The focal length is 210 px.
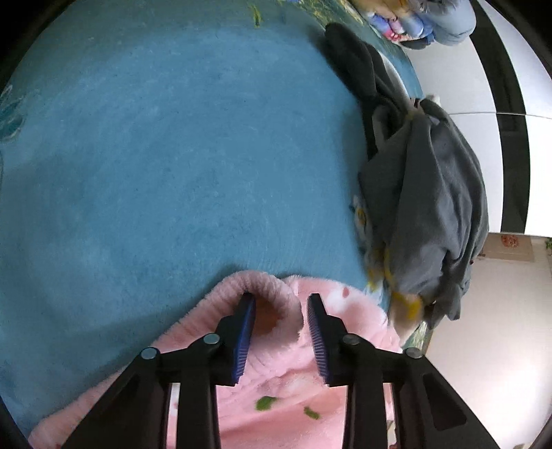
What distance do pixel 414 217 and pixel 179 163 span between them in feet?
0.674

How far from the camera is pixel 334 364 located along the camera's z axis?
0.061 metres

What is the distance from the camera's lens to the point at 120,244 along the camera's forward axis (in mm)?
85

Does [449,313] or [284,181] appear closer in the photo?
[284,181]

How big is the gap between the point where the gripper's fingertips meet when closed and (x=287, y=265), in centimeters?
3.0

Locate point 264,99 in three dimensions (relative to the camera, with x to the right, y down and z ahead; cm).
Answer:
(-1.1, -11.1, 14.1)

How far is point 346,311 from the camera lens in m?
0.163

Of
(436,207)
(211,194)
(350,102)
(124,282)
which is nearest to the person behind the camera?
(124,282)

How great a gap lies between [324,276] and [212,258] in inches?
4.03

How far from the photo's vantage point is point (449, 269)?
0.712ft

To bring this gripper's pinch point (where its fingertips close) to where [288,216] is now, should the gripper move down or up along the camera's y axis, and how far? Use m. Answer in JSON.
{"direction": "up", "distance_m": 0.052}

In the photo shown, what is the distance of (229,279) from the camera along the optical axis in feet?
0.360

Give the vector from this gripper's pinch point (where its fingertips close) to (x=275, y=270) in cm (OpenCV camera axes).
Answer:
(-0.1, -1.4, 1.7)

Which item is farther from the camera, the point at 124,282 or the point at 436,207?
the point at 436,207

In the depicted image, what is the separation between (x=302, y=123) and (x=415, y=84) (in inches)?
41.07

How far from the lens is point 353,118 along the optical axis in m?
0.222

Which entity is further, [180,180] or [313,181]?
[313,181]

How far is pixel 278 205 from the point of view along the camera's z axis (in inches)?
5.90

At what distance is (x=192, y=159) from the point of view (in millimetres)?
110

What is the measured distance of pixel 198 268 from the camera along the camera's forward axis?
11.2 cm

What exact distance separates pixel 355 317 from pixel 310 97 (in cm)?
20.8

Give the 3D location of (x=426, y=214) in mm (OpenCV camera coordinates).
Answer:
(143, -25, 168)

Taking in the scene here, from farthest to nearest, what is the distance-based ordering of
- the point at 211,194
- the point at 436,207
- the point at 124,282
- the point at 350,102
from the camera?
the point at 350,102 > the point at 436,207 > the point at 211,194 > the point at 124,282

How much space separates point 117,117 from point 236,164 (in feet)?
0.273

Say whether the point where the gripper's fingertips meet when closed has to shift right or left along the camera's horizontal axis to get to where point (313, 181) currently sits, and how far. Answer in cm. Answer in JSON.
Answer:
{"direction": "right", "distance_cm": 3.0}

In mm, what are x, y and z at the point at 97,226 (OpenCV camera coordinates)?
(-89, -7, 76)
